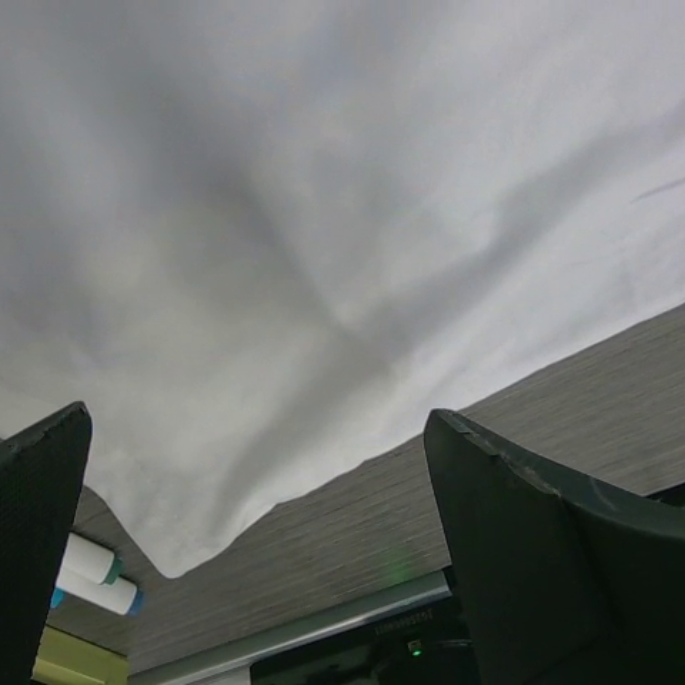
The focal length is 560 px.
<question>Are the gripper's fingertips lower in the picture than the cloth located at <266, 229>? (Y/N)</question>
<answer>Y.</answer>
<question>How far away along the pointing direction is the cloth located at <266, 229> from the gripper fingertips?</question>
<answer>Approx. 3.2 cm.</answer>
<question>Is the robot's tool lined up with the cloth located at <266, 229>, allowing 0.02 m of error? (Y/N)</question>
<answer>N.</answer>
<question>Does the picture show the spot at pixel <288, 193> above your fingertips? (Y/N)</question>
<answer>Y.</answer>
